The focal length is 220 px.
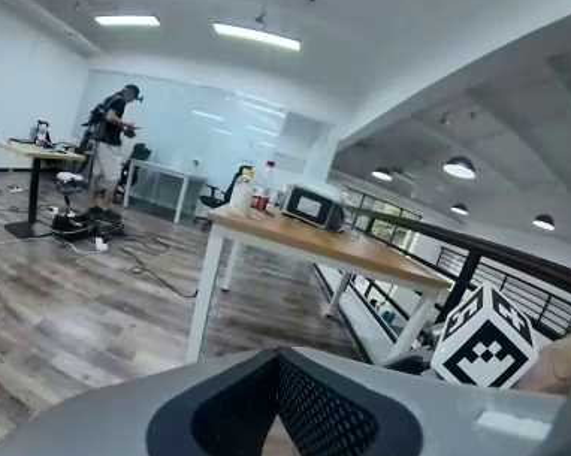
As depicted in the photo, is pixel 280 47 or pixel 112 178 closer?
pixel 112 178

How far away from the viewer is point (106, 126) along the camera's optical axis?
2.052 meters

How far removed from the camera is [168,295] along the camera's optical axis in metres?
1.412

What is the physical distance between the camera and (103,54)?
3.295 metres

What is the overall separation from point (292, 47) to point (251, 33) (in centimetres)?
56.7

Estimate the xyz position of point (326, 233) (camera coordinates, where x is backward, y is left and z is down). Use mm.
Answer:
(-1085, -199, 29)

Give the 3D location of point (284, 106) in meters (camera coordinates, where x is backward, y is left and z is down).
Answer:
(-3.811, 0.003, -2.184)

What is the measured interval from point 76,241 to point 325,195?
2091 mm

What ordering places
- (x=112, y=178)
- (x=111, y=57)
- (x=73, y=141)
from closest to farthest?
1. (x=112, y=178)
2. (x=73, y=141)
3. (x=111, y=57)

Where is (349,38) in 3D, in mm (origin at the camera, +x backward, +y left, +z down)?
(-2898, -1008, -2967)

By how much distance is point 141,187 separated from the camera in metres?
3.850

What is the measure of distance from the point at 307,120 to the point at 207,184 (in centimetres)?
227.2

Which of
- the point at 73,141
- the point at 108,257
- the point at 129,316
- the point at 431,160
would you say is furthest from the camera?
the point at 431,160

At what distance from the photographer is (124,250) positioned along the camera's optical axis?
5.856 feet

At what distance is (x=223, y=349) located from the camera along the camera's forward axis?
112.6 centimetres

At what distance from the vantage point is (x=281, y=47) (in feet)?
11.548

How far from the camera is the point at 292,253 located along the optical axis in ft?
2.579

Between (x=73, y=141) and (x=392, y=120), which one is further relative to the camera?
(x=73, y=141)

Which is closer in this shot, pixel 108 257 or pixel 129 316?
pixel 129 316

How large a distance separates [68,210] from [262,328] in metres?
2.719

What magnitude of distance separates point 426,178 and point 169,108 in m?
6.776

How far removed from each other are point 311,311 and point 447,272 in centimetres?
114.6

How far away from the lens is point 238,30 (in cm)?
244.3
